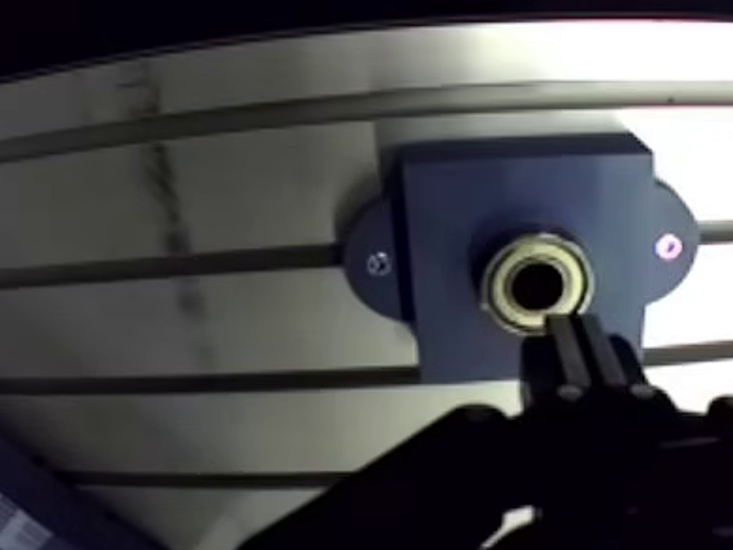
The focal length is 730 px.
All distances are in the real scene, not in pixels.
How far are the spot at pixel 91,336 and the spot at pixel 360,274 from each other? 11.3 cm
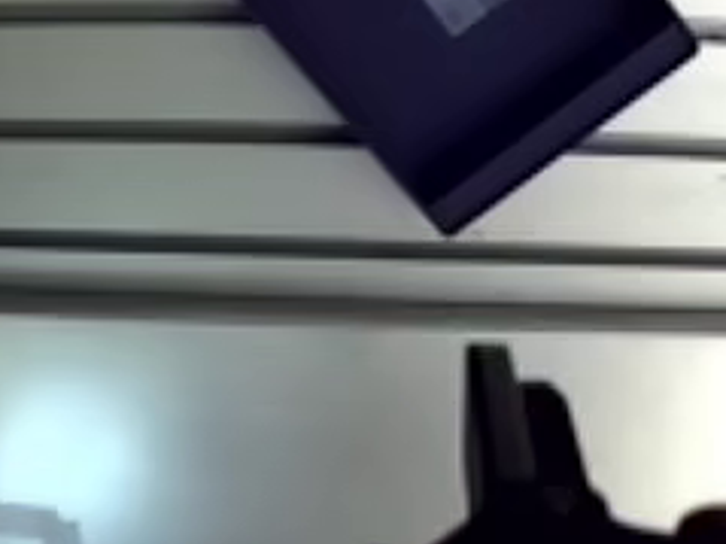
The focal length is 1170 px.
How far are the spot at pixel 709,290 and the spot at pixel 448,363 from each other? 12.0 cm
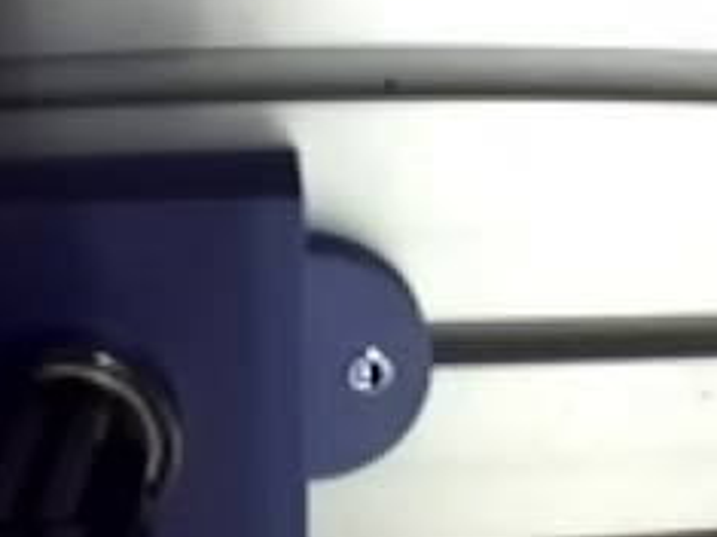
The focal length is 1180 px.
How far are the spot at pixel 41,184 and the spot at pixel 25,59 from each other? 2.5 cm
